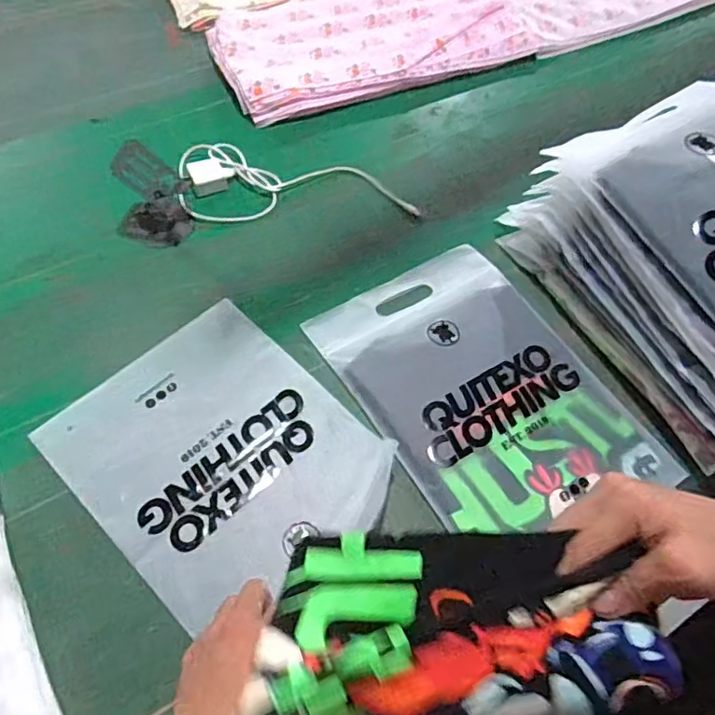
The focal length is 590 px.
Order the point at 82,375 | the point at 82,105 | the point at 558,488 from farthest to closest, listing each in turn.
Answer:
the point at 82,105 > the point at 82,375 > the point at 558,488

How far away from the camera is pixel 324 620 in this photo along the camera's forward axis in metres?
0.42

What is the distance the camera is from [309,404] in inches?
24.63

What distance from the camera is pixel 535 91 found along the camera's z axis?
950mm

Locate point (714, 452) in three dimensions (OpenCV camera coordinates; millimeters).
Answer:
(357, 95, 592)

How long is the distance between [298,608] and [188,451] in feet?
0.73

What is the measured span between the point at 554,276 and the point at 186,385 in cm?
44.2

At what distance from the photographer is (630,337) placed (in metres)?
0.63

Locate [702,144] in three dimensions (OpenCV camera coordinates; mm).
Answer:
(348, -215, 599)

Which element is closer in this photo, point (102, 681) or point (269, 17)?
point (102, 681)

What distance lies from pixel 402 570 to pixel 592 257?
400 millimetres

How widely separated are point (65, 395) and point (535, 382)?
0.50 meters

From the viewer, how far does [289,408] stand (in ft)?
2.04

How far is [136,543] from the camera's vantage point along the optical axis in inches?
21.42

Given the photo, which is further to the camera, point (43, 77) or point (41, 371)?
point (43, 77)

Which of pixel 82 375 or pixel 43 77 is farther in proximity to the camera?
pixel 43 77

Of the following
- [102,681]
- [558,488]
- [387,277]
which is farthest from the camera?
[387,277]

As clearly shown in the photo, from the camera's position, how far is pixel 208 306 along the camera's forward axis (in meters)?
0.69

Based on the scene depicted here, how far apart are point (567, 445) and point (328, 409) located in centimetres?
25.0

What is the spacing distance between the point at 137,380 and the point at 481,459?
1.215 feet

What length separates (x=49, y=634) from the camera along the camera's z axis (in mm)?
497

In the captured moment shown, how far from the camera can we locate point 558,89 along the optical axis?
0.95 meters

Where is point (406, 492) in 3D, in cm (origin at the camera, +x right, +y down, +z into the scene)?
(4.8, 13.4, 58.6)
